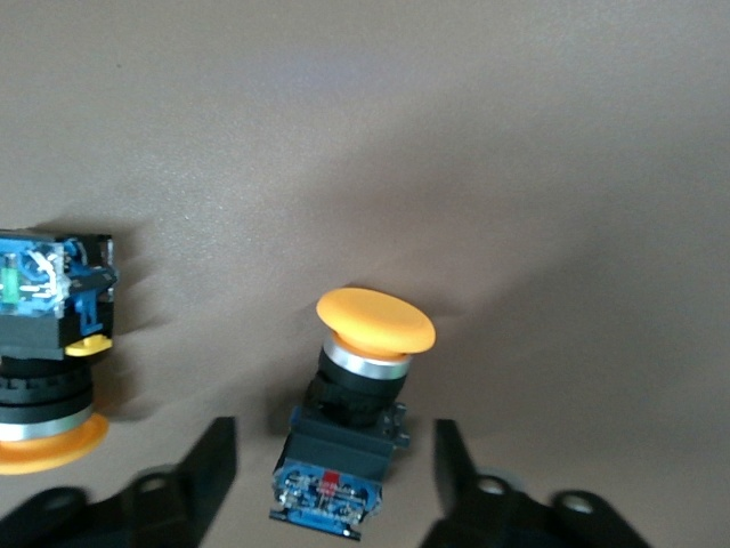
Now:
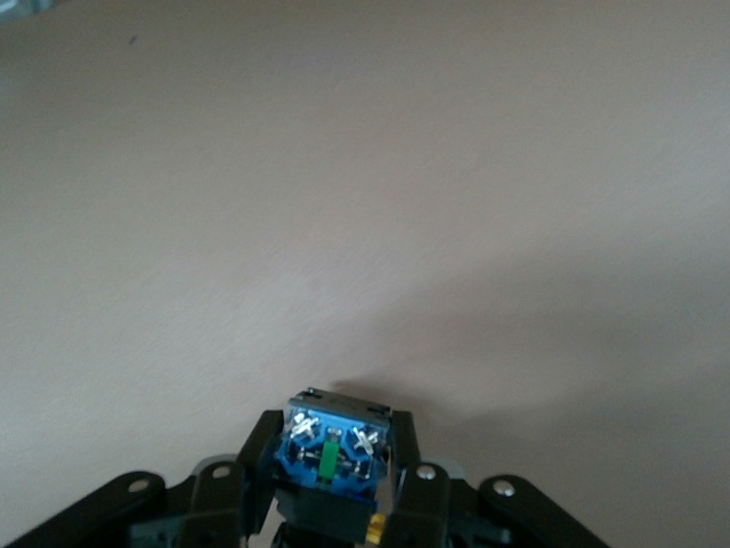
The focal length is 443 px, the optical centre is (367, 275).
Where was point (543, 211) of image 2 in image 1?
out of view
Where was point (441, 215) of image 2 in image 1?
out of view
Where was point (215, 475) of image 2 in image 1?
on the gripper
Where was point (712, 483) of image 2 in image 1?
[516, 159]
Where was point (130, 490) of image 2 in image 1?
on the gripper
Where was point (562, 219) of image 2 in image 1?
out of view
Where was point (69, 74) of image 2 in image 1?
out of view
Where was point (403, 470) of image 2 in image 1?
on the gripper
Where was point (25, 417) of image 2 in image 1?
out of view
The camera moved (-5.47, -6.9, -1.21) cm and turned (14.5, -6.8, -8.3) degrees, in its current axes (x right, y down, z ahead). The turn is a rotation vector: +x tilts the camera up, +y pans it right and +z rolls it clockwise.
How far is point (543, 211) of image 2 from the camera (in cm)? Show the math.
Match in image 1: out of view, so can't triangulate
Estimated depth ≈ 17.6 cm
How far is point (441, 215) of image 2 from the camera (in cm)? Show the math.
Match in image 1: out of view, so can't triangulate
Estimated depth ≈ 18.2 cm
